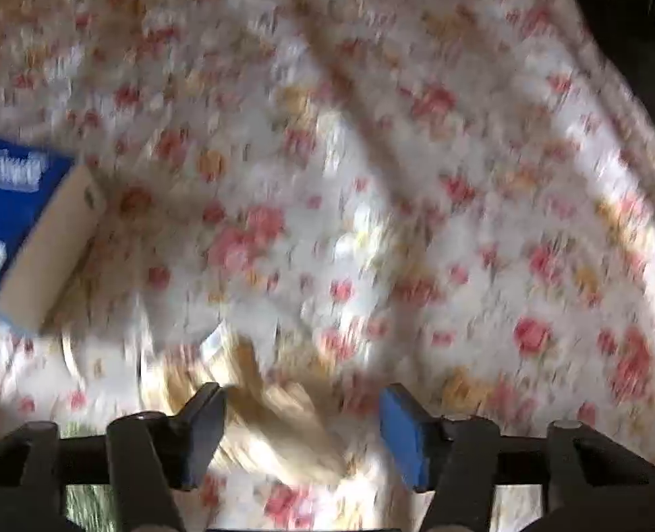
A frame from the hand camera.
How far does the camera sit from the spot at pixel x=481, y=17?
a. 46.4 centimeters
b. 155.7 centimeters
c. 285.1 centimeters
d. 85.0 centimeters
a
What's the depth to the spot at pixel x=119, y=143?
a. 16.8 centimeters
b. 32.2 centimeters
b
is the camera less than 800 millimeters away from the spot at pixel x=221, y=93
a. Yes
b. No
a
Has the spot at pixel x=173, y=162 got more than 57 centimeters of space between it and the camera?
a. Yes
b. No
b
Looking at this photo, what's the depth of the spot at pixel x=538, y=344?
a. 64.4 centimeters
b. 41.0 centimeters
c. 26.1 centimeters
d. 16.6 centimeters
c
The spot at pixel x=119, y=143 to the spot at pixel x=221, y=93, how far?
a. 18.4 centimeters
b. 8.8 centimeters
b
